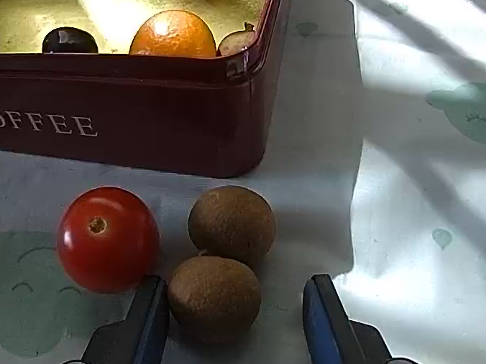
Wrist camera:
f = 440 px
If you widened the canvas to add room next to the red tomato at (106,237) on the side away from the brown fruit at (214,295), which edge would you extend, left or right? Answer in JSON.
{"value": "left"}
If I crop a thin strip at a time from the right side, which of the red tomato at (106,237) or the brown fruit at (214,295) stays in the picture longer? Answer in JSON.
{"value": "the red tomato"}
Towing the brown fruit at (214,295) and the orange at (174,32) away from the lens together, is the brown fruit at (214,295) the trailing one? Answer in JSON.
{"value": "yes"}
Making a collage where they overlap and the real depth order is kept, which of the orange at (174,32) or the brown fruit at (214,295) goes behind? Answer in JSON.
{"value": "the orange"}
